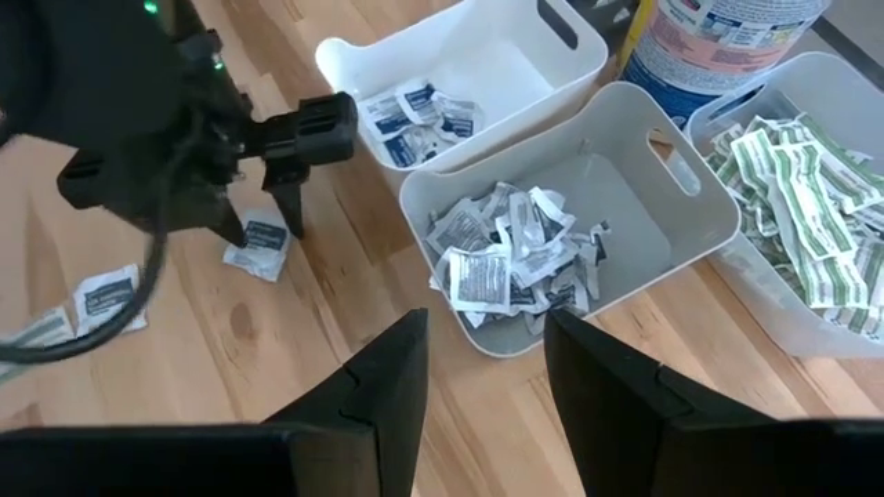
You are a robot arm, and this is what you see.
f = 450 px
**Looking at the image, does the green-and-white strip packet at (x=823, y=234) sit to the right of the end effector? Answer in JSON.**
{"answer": true}

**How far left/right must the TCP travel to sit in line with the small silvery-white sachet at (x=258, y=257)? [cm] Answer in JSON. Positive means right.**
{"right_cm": -16.6}

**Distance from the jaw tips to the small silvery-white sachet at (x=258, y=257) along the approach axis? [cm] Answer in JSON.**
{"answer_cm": 24.2}

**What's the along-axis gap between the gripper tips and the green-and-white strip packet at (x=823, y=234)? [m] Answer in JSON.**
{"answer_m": 0.197}

